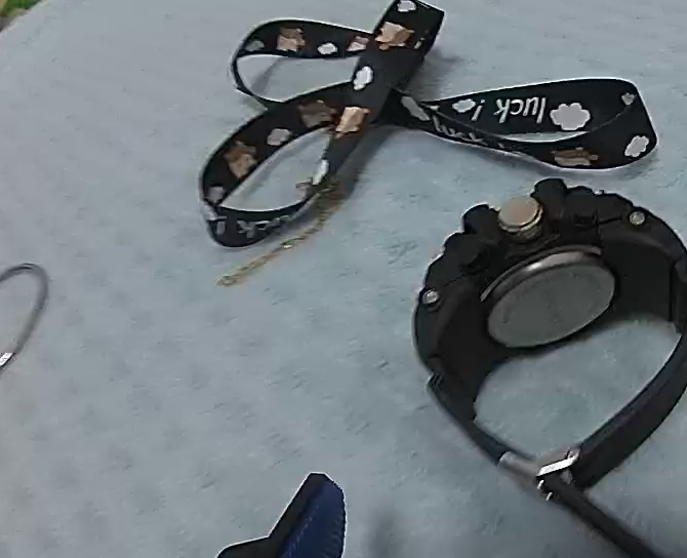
From the camera, how far is the watch at (558, 296)? Round it. Say it as you would aloud.
Answer: fourteen centimetres
how far away is pixel (436, 76) from the camera in this shot
Round it. Say it as you would aloud.
Answer: twenty-seven centimetres
Nearer to camera: pixel (87, 21), or pixel (45, 102)?
Answer: pixel (45, 102)
Does pixel (5, 249) appear closer to the camera than pixel (4, 445) in this picture? Answer yes or no.
Answer: no
depth of pixel (353, 277)
Round it. Say it as you would aloud.
Answer: twenty centimetres
What is the distance between the camera and pixel (239, 427)? Round it. Say it as you would aloud.
Answer: seventeen centimetres
